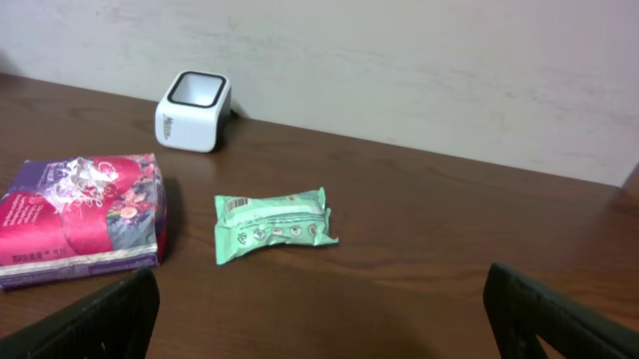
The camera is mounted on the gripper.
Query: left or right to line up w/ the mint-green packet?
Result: Left.
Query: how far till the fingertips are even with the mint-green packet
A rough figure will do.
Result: 201 millimetres.
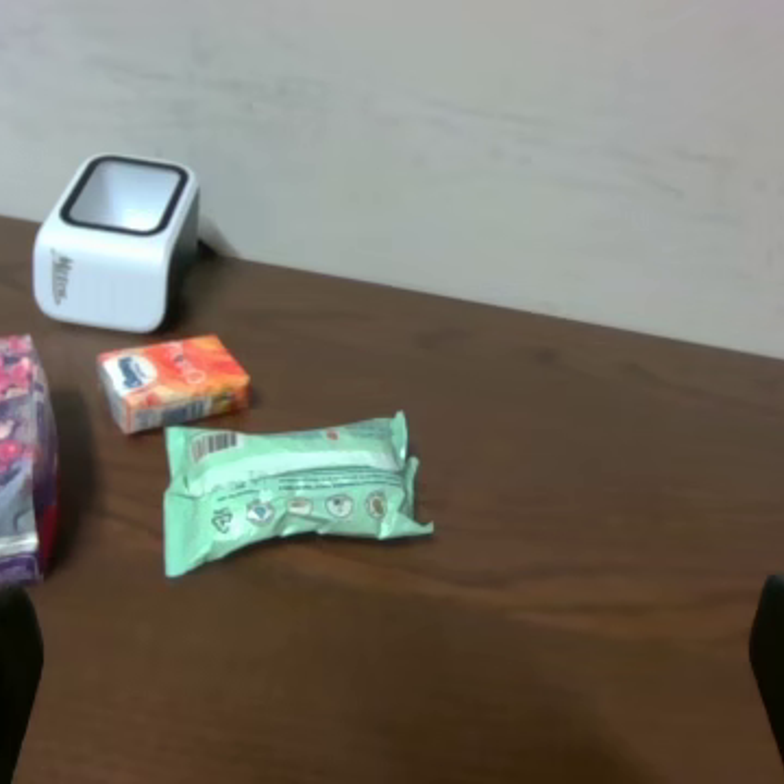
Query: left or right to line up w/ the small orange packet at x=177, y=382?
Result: Left.
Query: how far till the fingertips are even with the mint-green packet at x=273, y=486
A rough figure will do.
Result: 202 millimetres.
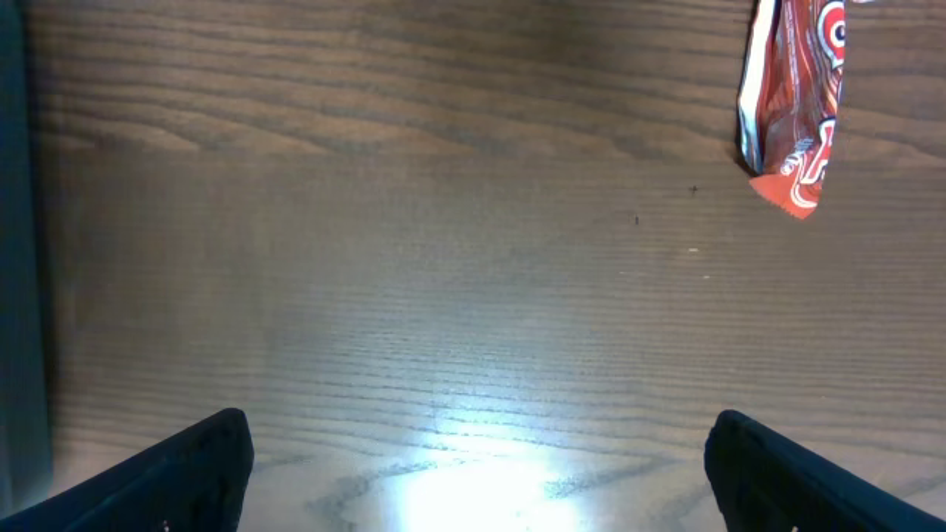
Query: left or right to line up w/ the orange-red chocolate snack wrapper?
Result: Right.
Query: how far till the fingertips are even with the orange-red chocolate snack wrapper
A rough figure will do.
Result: 217 millimetres.
